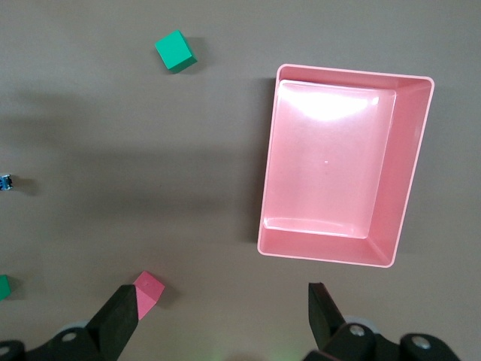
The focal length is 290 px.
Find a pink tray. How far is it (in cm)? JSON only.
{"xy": [348, 127], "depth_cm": 55.6}
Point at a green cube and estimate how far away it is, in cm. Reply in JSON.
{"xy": [176, 53], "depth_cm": 49.7}
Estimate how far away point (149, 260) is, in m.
0.648
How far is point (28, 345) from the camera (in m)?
0.723
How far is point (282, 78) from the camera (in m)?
0.530
